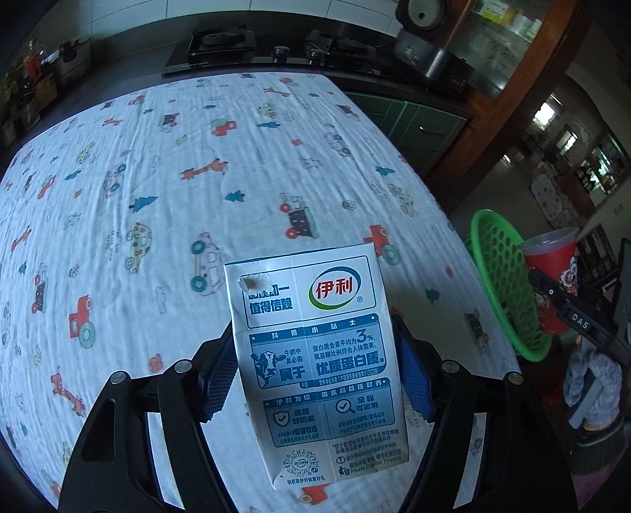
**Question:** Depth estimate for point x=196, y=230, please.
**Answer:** 7.6 in

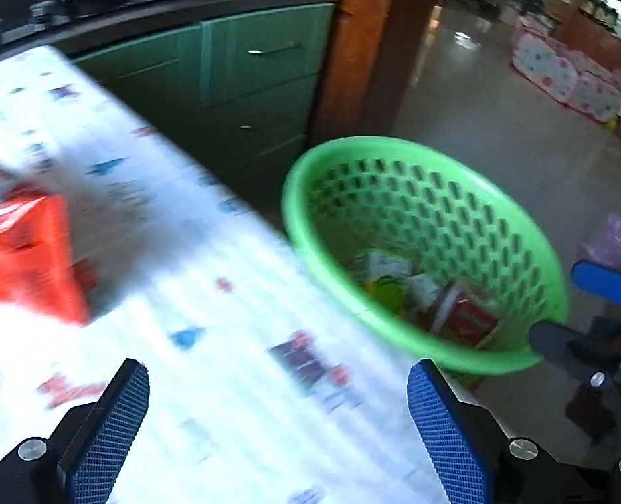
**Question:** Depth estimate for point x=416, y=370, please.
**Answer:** 4.5 in

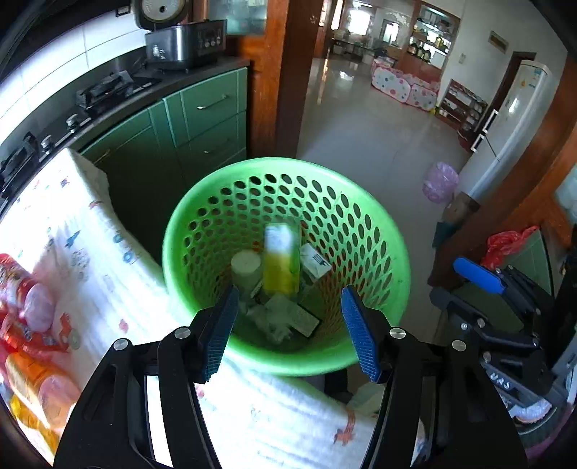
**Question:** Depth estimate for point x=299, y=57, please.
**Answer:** 29.7 in

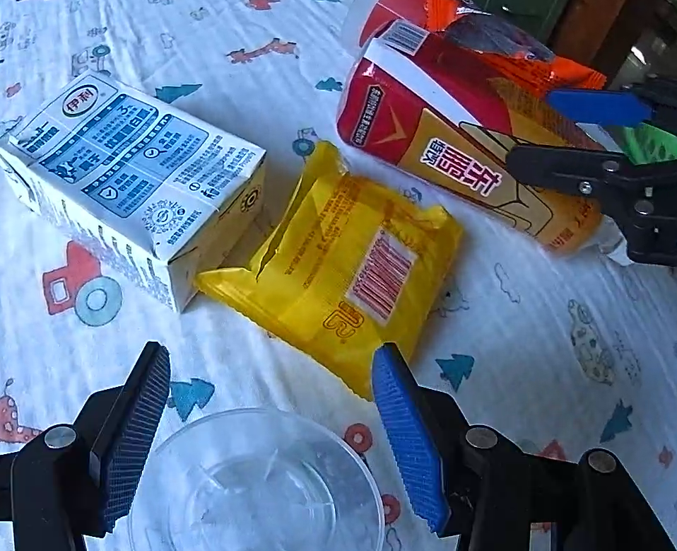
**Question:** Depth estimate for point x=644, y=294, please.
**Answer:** 9.4 in

